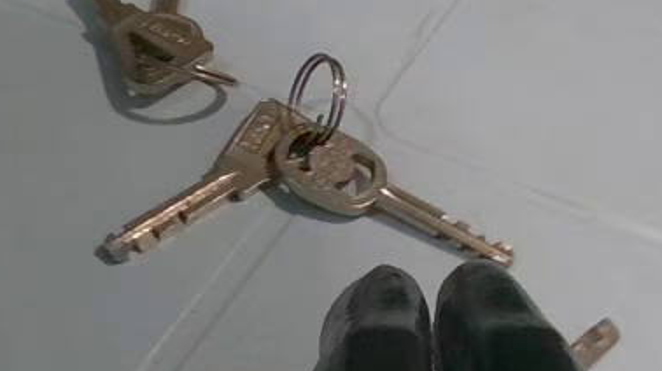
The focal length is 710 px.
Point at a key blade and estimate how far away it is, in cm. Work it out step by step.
Pixel: (398, 203)
Endpoints: (379, 193), (511, 262)
Apparent span = sqrt((511 - 379)^2 + (262 - 193)^2) = 149 px
Real span ≈ 3.0 cm
Depth = focal length * real span / apparent span = 710 * 3.0 / 149 = 14.3 cm
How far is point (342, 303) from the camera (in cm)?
10.9
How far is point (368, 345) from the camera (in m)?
0.077
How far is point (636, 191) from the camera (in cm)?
17.3
